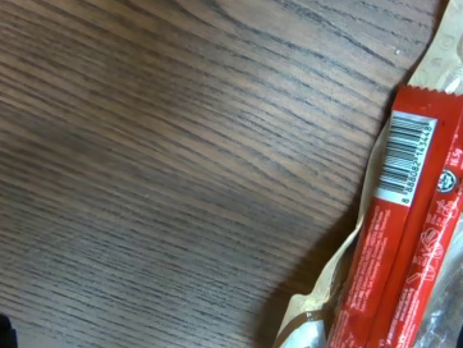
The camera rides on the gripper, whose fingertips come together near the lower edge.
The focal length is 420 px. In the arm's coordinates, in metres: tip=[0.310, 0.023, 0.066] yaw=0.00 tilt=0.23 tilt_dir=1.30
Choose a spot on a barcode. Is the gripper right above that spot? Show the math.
Barcode: pixel (412, 127)
Spot straight below the gripper: (216, 231)
Gap right in the picture: about 0.070 m
Gap up in the picture: about 0.044 m
Picture right, in the arm's axes = (cos(yaw), sin(yaw)) = (cos(0.00), sin(0.00)) = (1.000, 0.000)
Picture up, in the arm's axes = (-sin(yaw), cos(yaw)) = (0.000, 1.000)
Move = gap right * picture right + gap up * picture up = 0.070 * (1.000, 0.000) + 0.044 * (0.000, 1.000) = (0.070, 0.044) m
New position = tip + move = (0.310, 0.023) + (0.070, 0.044) = (0.380, 0.067) m
Distance to move = sqrt(0.070^2 + 0.044^2) = 0.083 m
Lined up (within 0.02 m)? 0.083 >= 0.02, so no
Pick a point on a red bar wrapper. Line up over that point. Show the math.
Red bar wrapper: pixel (431, 160)
Spot straight below the gripper: (216, 231)
Gap right in the picture: about 0.074 m
Gap up in the picture: about 0.033 m
Picture right, in the arm's axes = (cos(yaw), sin(yaw)) = (cos(0.00), sin(0.00)) = (1.000, 0.000)
Picture up, in the arm's axes = (-sin(yaw), cos(yaw)) = (0.000, 1.000)
Move = gap right * picture right + gap up * picture up = 0.074 * (1.000, 0.000) + 0.033 * (0.000, 1.000) = (0.074, 0.033) m
New position = tip + move = (0.310, 0.023) + (0.074, 0.033) = (0.384, 0.056) m
Distance to move = sqrt(0.074^2 + 0.033^2) = 0.081 m
Already lined up (within 0.02 m)? 0.081 >= 0.02, so no
